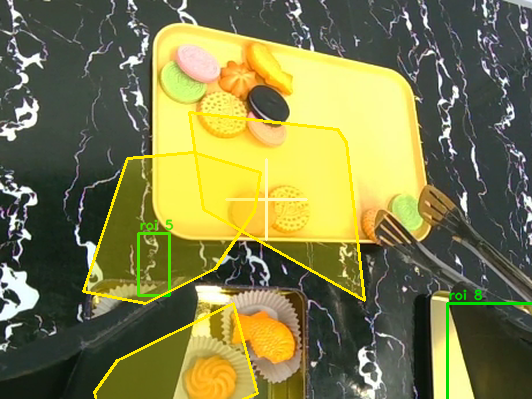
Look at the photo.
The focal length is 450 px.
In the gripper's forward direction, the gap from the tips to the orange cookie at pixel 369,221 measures 24 centimeters.
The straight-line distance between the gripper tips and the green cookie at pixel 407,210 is 38 centimeters.
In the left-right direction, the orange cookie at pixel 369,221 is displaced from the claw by 4 centimeters to the right.
